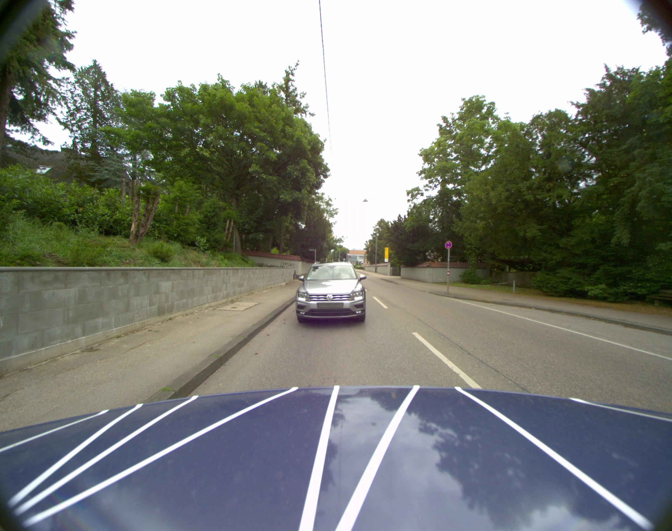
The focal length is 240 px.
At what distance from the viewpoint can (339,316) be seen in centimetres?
574

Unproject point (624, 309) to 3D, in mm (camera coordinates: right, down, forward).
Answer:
(11398, 1647, 9376)

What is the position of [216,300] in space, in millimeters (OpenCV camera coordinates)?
(-3935, 1064, 7688)

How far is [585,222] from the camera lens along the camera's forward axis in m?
13.5

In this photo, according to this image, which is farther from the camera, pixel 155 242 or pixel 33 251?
pixel 155 242

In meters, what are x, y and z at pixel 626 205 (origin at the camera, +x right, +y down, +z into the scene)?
(10.54, -2.26, 8.60)

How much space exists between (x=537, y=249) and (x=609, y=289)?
343 centimetres

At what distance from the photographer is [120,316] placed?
4.26 m

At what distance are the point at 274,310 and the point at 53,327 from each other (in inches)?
203

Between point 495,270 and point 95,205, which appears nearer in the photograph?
point 95,205

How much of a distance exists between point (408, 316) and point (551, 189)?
35.4 feet

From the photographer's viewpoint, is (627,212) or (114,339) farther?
(627,212)

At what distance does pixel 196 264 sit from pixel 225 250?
479cm

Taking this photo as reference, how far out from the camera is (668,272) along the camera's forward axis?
9.41m

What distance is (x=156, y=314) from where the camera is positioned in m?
5.12

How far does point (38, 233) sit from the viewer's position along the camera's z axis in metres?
5.48

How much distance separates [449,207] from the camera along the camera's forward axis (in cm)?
2459

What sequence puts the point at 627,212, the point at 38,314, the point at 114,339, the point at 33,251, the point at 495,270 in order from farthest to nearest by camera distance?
the point at 495,270 → the point at 627,212 → the point at 33,251 → the point at 114,339 → the point at 38,314

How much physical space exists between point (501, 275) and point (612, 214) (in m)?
10.9

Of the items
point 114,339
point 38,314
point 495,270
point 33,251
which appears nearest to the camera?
point 38,314

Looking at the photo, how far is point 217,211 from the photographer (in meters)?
12.4

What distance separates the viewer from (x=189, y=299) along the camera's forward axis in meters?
6.25

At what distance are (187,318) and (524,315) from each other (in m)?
10.9
